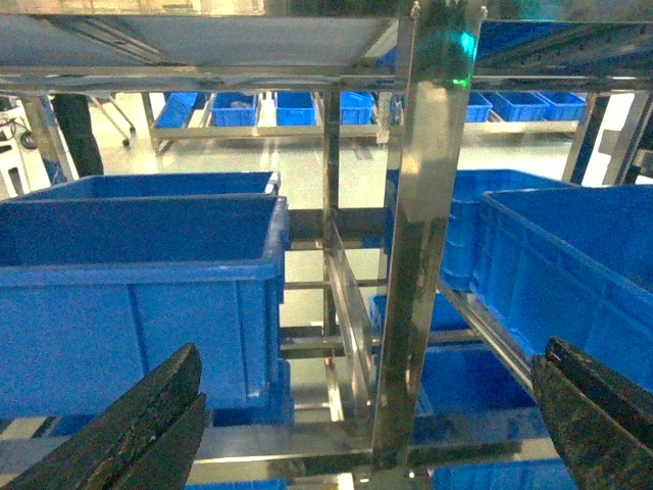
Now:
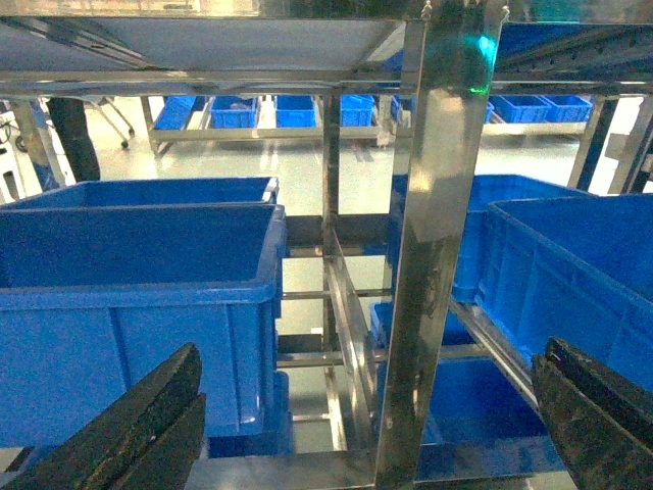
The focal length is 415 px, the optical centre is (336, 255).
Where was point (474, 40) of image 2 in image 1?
[457, 36]
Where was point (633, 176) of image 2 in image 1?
[624, 170]
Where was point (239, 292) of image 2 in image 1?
[247, 269]
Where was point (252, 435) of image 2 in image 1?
[257, 407]
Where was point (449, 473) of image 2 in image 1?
[441, 440]
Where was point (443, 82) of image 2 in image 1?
[430, 74]
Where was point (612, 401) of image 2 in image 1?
on the gripper
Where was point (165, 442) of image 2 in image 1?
on the gripper
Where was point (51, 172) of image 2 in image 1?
[60, 167]
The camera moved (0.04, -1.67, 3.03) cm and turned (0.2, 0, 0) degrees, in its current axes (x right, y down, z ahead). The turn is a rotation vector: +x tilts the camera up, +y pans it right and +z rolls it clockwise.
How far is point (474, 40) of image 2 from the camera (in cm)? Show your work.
Match in image 1: (457, 36)
Lens distortion: small
With the camera's turn undone = (457, 36) rotated by (-0.2, 0, 0) degrees = (457, 38)
Disparity in x = 457 - 474 = -17 px
Pixels from centre = 457 - 336 = 121 px
Depth = (focal length * move right - pixels from centre * move ahead) / disparity = (415 * 0.04 - 121 * 3.03) / (-17) = (16.6 - 366.63) / (-17) = -350.03 / (-17) = 20.6 cm
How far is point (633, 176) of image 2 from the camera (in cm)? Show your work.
Match in image 1: (624, 170)
Lens distortion: small
With the camera's turn undone = (624, 170) rotated by (-0.2, 0, 0) degrees = (624, 172)
Disparity in x = 624 - 633 = -9 px, too small to triangulate
Depth by eye: about 92.8 cm
